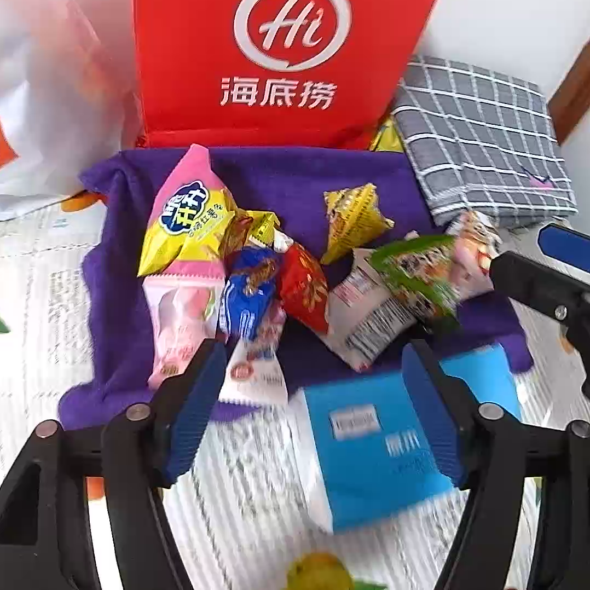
How long is the red snack packet near (306,287) physically?
Answer:
About 5.2 cm
which is nearer, the purple cloth or the red paper bag
Answer:
The red paper bag
How much distance separates the camera from the blue cookie packet near (249,289)?
Answer:
About 20.1 cm
Find the distance between the red snack packet near (306,287) and the camera.
Answer:
About 21.7 cm
